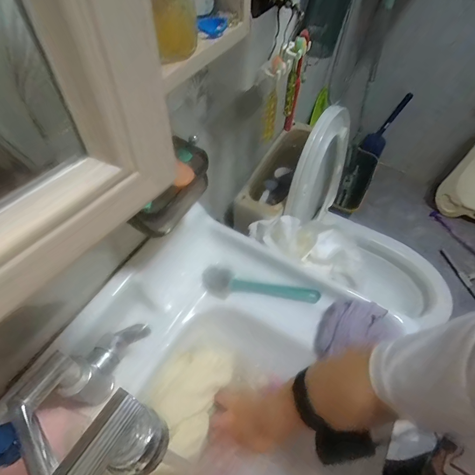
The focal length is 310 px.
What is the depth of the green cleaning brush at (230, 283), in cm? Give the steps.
Opposite edges: (202, 274), (316, 303)
Actual size parallel to the image plane ≈ 21.8 cm
Size in the image = sqrt((316 - 202)^2 + (303 - 274)^2) = 118 px
Distance from the camera = focal length * actual size / size in the image = 310 * 21.8 / 118 = 57.3 cm
